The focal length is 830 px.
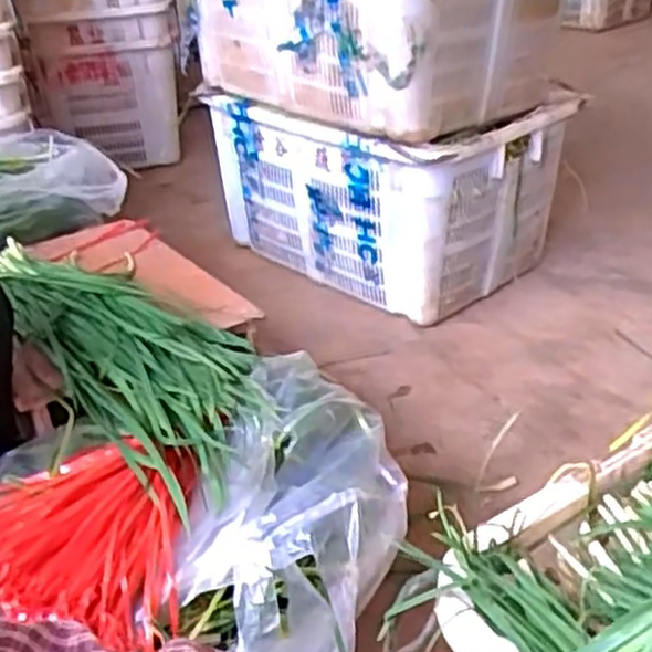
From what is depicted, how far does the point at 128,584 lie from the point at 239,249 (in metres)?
1.19

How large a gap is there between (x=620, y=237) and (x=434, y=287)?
602 millimetres

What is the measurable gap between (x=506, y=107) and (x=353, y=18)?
1.099 ft

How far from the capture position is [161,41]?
1.99 metres

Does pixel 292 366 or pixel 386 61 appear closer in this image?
pixel 292 366

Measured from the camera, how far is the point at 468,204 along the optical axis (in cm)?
148.7

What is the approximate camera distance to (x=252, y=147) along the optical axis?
1.63 meters

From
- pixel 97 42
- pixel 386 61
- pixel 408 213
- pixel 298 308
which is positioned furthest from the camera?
pixel 97 42

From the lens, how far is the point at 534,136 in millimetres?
1528

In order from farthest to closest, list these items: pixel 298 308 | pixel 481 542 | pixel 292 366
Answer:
pixel 298 308
pixel 292 366
pixel 481 542

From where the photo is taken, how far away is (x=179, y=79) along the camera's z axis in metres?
1.97

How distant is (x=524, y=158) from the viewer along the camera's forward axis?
1549 mm

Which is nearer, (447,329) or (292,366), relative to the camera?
(292,366)

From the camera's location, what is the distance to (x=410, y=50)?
49.68 inches

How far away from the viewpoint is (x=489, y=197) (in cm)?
152.1

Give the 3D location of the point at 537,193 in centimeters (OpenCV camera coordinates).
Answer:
(41.3, -25.7, 163.9)

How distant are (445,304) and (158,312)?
700 millimetres

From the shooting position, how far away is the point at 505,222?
62.51 inches

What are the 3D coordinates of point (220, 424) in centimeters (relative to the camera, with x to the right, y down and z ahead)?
(-11.6, 10.9, 90.7)

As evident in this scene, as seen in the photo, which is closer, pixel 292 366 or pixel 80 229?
pixel 292 366

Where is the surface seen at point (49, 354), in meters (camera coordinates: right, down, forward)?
(-0.328, 0.034, 0.985)

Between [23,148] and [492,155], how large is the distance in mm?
823

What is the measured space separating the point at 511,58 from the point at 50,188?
0.77 m
